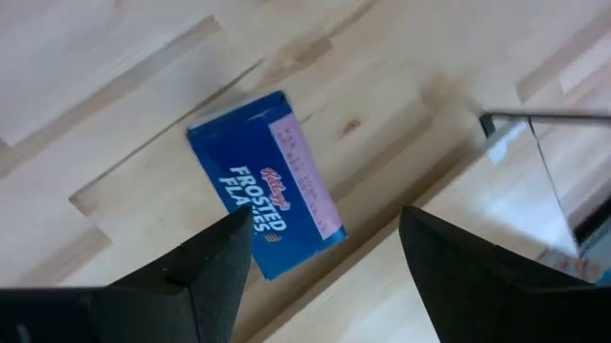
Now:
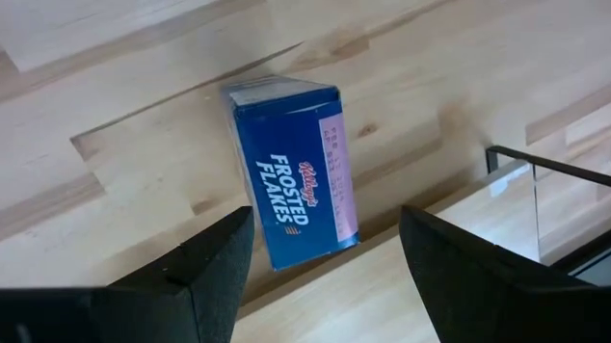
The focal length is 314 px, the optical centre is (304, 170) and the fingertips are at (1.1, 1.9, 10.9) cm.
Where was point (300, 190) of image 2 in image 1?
[269, 197]
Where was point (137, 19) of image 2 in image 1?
[109, 71]
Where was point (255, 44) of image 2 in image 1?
[220, 70]
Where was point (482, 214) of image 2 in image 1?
[489, 183]
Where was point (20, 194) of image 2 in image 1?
[33, 261]
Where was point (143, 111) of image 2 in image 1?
[130, 156]
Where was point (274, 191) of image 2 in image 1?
[243, 202]
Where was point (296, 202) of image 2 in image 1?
[268, 209]
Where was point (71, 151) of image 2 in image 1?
[72, 210]
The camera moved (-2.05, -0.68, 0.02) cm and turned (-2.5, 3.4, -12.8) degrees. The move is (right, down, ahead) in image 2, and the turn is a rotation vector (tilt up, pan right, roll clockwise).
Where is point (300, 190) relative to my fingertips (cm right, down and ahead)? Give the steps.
Same point in image 1: (269, 197)
Lens distortion: small
With the camera's turn undone = (269, 197) rotated by (2.5, -3.4, 12.8) degrees = (247, 173)
Disparity in x = 247 - 300 = -53 px
Pixels from centre = 247 - 304 = -57 px
Depth = (focal length * move right - pixels from centre * move ahead) / disparity = (314 * (-2.05) - (-57) * 0.02) / (-53) = (-643.7 - (-1.14)) / (-53) = -642.56 / (-53) = 12.1 cm
Right of the camera = (x - centre x) * depth / focal length = (300 - 304) * 12.1 / 314 = -0.2 cm
Down from the camera = (y - centre y) * depth / focal length = (190 - 170) * 12.1 / 314 = 0.8 cm
From the fingertips = (right, down, depth) - fingertips = (-0.2, 0.8, 12.1) - (1.1, 1.9, 10.9) = (-1.3, -1.1, 1.2) cm
Between the fingers? maybe
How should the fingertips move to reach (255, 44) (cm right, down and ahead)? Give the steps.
Same point in image 1: (220, 70)
Lens distortion: small
With the camera's turn undone = (220, 70) rotated by (2.5, -3.4, 12.8) degrees = (225, 34)
Disparity in x = 225 - 255 = -30 px
Pixels from centre = 225 - 304 = -79 px
Depth = (focal length * move right - pixels from centre * move ahead) / disparity = (314 * (-2.05) - (-79) * 0.02) / (-30) = (-643.7 - (-1.58)) / (-30) = -642.12 / (-30) = 21.4 cm
Right of the camera = (x - centre x) * depth / focal length = (255 - 304) * 21.4 / 314 = -3.3 cm
Down from the camera = (y - centre y) * depth / focal length = (44 - 170) * 21.4 / 314 = -8.6 cm
From the fingertips = (right, down, depth) - fingertips = (-3.3, -8.6, 21.4) - (1.1, 1.9, 10.9) = (-4.4, -10.5, 10.5) cm
Between the fingers? no
